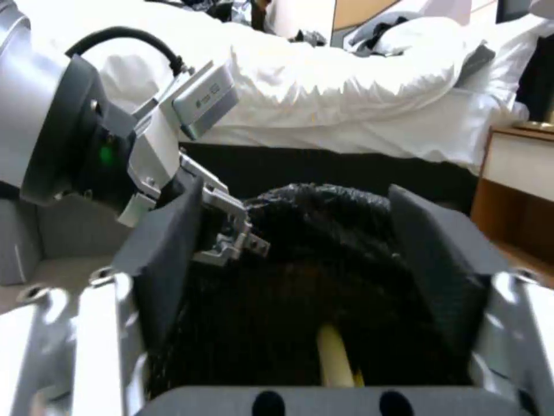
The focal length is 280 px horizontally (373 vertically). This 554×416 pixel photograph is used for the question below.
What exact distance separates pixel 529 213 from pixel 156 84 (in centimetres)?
148.7

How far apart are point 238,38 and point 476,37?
91.7 cm

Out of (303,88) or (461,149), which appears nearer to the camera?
(303,88)

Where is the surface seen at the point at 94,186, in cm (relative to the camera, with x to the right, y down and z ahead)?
(-10.9, -1.0, 16.7)

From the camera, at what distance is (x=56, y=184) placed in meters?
0.157

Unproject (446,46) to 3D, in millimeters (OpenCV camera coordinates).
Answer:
(592, -421, 972)

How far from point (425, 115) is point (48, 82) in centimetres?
103.3

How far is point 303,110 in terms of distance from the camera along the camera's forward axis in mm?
758

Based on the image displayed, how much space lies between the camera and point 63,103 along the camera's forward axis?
146 millimetres

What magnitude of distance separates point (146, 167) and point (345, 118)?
73.2cm

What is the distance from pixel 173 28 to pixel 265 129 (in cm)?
27.8

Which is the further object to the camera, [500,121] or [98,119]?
[500,121]

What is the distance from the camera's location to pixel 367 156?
934mm

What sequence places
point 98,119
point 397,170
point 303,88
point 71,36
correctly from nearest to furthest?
point 98,119 < point 71,36 < point 303,88 < point 397,170

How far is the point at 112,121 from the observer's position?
6.53 inches

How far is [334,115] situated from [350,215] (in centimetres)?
63.1

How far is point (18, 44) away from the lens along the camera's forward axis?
0.137m

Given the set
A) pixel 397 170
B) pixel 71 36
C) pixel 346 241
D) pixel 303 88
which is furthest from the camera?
pixel 397 170

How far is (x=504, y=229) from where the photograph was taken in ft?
4.028

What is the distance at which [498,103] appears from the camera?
3.458ft

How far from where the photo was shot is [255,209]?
22.1 centimetres

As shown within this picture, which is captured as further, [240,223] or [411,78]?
[411,78]

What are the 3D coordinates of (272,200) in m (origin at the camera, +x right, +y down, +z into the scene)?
(-0.004, -0.004, 0.222)
